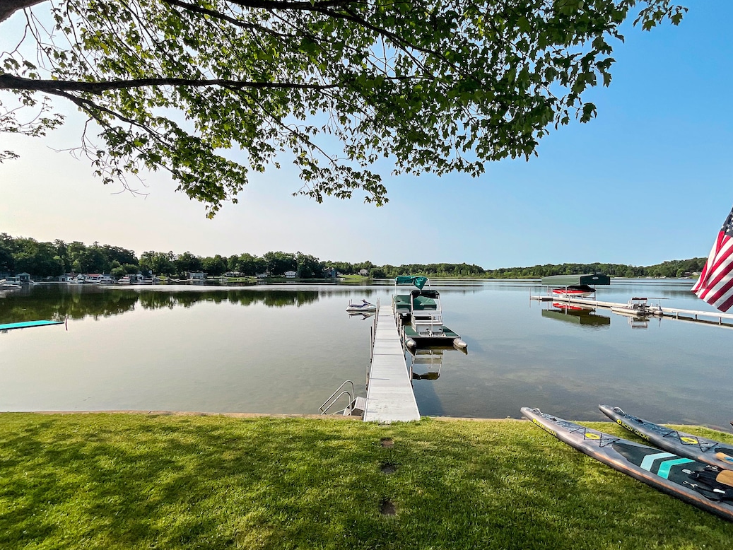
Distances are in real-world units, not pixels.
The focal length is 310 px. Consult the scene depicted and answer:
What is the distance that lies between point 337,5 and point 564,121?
10.7 feet

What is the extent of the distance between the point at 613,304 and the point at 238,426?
1759 inches

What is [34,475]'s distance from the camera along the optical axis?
3.72 metres

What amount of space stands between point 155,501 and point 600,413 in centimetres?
1104

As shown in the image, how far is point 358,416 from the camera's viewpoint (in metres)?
7.34

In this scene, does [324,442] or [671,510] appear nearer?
[671,510]

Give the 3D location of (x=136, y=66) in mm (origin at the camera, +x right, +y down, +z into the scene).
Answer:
(-4506, -4064, 6079)

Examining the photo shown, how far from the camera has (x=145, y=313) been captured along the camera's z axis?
3064 cm

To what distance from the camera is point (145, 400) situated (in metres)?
10.1

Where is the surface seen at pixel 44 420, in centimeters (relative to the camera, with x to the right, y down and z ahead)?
(-613, 278, 579)

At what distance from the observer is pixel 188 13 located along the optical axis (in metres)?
5.79

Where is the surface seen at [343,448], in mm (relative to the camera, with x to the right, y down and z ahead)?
(-346, 2690, 4677)

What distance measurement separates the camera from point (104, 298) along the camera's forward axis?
44.6 meters

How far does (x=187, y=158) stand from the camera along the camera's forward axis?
604cm

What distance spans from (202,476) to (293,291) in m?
63.2

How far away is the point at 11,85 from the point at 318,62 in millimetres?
4075

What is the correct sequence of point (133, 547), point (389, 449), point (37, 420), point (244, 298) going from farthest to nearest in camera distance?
point (244, 298), point (37, 420), point (389, 449), point (133, 547)

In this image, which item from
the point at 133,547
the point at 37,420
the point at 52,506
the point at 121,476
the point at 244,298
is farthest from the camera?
the point at 244,298

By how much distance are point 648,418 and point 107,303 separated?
4988 cm

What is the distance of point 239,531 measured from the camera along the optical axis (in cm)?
285

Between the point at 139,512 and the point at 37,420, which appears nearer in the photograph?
the point at 139,512

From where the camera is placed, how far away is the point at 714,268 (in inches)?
239

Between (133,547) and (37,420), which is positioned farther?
(37,420)
